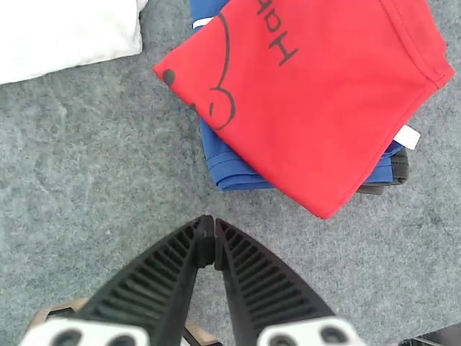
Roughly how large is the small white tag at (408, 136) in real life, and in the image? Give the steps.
Actual span ~ 1.6 cm
Edge pixels: (398, 131), (417, 142)
Span in the image = sqrt((417 - 398)**2 + (142 - 131)**2) = 22 px
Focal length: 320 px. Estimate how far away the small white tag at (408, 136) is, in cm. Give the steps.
Depth = focal length * actual span / span in the image = 320 * 1.6 / 22 = 23.3 cm
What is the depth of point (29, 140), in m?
0.22
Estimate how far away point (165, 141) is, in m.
0.24
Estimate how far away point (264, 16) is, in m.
0.21
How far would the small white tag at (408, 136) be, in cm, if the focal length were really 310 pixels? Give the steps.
Depth = focal length * actual span / span in the image = 310 * 1.6 / 22 = 22.5 cm
